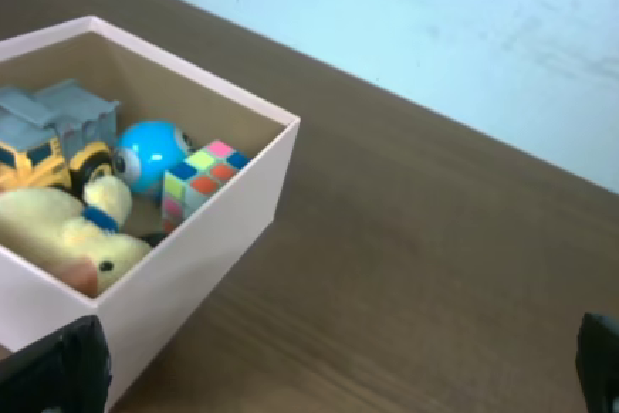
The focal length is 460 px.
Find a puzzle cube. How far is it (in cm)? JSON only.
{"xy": [198, 176], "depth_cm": 31.4}
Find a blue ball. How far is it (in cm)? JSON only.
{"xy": [154, 148], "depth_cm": 33.0}
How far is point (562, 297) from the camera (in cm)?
41.2
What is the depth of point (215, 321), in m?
0.301
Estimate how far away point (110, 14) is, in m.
0.577
